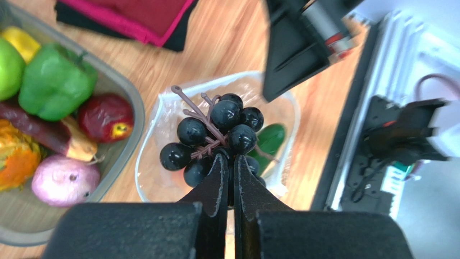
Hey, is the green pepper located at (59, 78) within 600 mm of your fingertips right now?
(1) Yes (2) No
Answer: 1
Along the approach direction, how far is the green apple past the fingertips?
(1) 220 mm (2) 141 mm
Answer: 2
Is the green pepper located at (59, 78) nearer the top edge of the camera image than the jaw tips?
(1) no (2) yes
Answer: 2
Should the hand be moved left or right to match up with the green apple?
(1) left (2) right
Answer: 1
